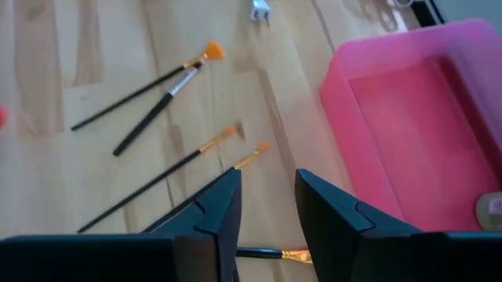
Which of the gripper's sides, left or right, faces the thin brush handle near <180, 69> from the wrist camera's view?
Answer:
left
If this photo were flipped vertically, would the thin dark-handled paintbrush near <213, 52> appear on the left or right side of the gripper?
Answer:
left
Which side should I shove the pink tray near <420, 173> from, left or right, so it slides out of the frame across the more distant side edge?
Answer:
right
